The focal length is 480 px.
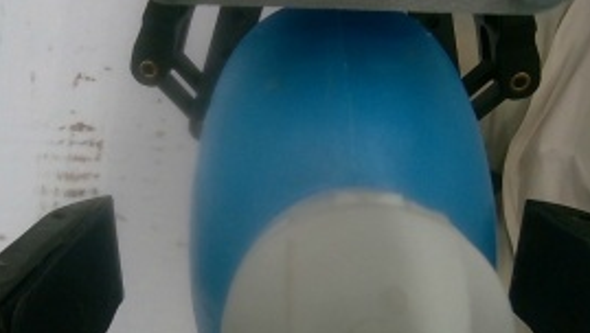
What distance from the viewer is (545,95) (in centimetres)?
43.8

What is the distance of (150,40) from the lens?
126 millimetres

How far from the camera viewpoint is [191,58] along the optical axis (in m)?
0.319

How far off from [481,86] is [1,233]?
0.313m

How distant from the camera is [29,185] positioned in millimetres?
311

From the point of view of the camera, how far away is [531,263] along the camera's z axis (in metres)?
0.097

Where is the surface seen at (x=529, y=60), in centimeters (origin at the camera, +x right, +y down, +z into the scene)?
(6.1, -2.7, 12.8)

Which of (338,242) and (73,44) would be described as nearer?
(338,242)

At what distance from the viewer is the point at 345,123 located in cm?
9.2

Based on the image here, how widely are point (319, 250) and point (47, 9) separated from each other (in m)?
0.318

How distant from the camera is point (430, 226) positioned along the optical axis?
0.252 ft

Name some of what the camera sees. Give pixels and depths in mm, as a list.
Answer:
- bottle [341,123]: 92 mm
- cap [367,320]: 67 mm

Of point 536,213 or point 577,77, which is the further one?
point 577,77

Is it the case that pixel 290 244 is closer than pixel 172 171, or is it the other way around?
pixel 290 244

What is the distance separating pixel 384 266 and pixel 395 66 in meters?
0.046

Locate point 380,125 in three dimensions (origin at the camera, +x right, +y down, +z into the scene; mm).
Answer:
(16, -8, 94)

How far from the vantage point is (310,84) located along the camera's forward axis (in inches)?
3.84

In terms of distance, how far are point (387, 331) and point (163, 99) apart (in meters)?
0.279
